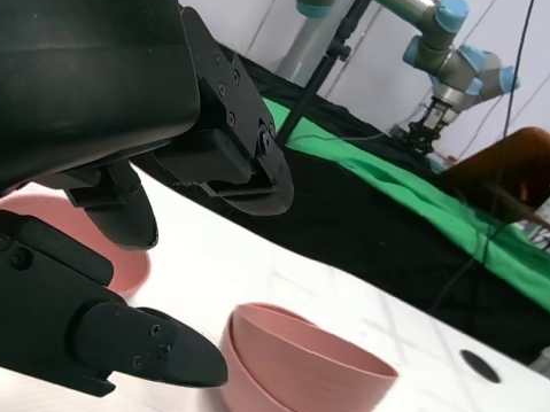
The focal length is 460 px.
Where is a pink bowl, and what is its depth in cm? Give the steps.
Location: (333, 382)
Endpoints: (236, 334), (377, 404)
Span in pixels = √((377 - 236)² + (404 - 334)²) = 157 px
Physical span ≈ 9.9 cm
Depth = focal length × physical span / span in pixels = 460 × 9.9 / 157 = 29.0 cm
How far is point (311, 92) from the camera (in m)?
0.82
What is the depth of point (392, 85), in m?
1.97
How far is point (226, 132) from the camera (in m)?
0.12
